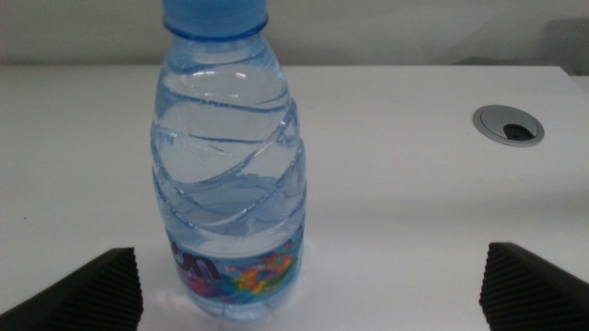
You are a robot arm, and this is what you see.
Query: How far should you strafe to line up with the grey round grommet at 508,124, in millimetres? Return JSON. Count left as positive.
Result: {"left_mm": -176}
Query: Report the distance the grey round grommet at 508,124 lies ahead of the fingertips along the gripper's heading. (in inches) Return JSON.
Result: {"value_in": 10}
